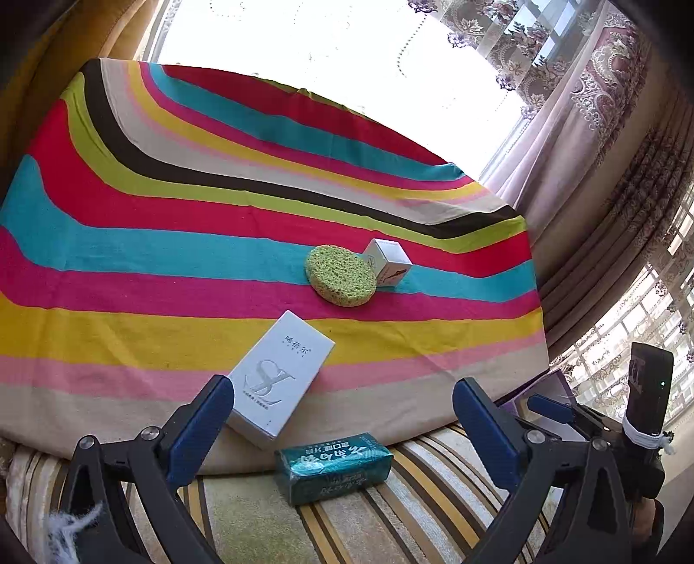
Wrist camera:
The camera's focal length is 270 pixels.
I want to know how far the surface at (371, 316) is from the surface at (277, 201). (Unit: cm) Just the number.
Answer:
20.9
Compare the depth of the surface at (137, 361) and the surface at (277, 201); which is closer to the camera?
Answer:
surface at (137, 361)
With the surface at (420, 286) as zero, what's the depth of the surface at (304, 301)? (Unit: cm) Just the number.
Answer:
-11.2
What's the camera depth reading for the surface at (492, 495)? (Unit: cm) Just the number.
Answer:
14.2
